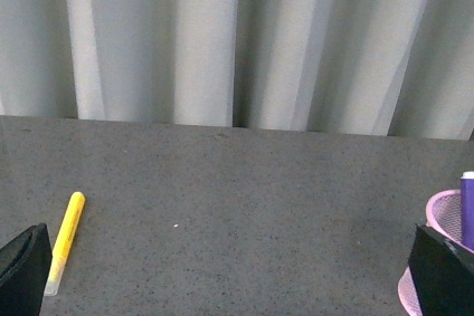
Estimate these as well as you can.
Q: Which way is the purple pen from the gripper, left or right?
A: Right
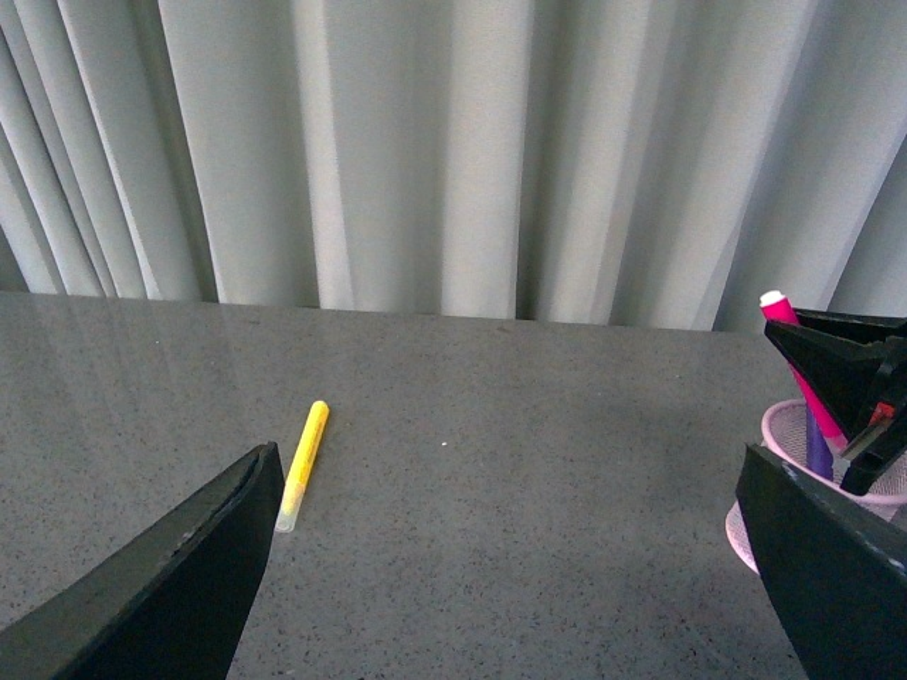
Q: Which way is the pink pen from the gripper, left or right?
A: Right
